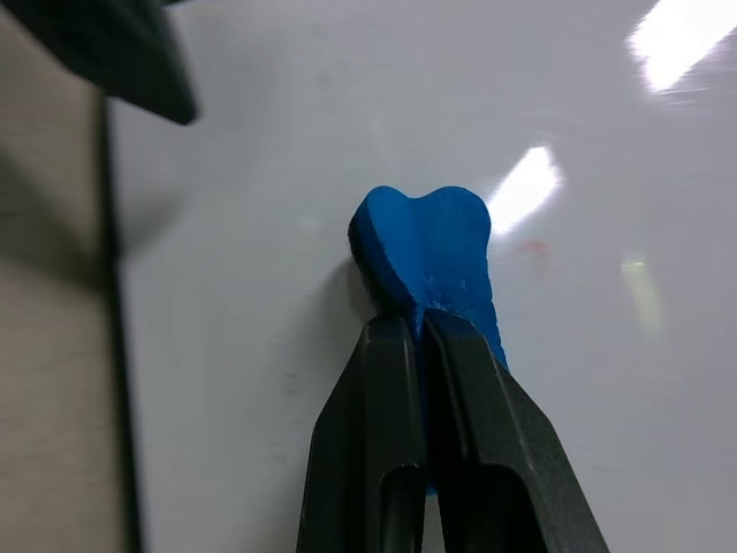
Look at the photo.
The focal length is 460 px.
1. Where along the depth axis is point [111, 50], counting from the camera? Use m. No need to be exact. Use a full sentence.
Point [111, 50] has a depth from the camera of 0.10m.
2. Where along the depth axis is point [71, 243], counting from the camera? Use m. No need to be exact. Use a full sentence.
Point [71, 243] has a depth from the camera of 0.13m.
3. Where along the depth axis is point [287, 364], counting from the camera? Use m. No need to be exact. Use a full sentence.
Point [287, 364] has a depth from the camera of 0.12m.
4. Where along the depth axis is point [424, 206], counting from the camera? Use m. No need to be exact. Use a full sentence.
Point [424, 206] has a depth from the camera of 0.12m.
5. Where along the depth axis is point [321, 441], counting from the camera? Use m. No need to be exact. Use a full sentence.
Point [321, 441] has a depth from the camera of 0.06m.
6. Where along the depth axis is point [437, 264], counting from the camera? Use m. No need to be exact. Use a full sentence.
Point [437, 264] has a depth from the camera of 0.11m.
